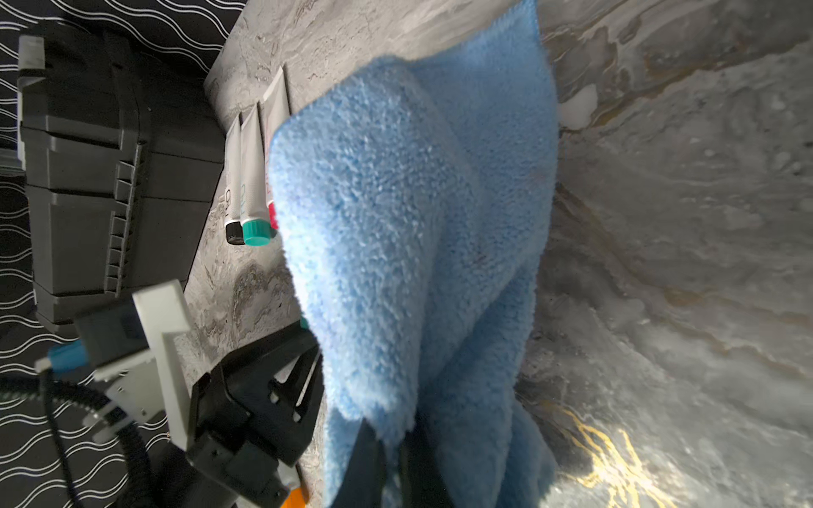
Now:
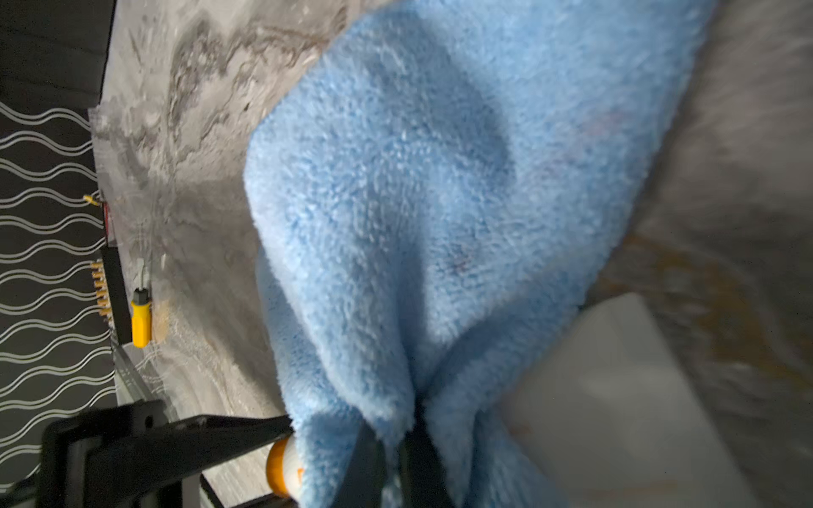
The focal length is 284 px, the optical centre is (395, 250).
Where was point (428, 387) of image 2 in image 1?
moved
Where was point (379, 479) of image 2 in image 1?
on the gripper
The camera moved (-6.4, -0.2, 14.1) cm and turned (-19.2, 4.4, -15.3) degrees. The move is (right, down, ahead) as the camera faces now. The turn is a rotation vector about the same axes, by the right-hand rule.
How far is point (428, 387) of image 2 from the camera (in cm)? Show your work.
Same point in image 1: it moved, so can't triangulate
Depth by eye ≈ 8.6 cm
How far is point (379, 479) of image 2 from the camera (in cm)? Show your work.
Same point in image 1: it moves with the camera, so can't triangulate
Depth by eye ≈ 6.7 cm
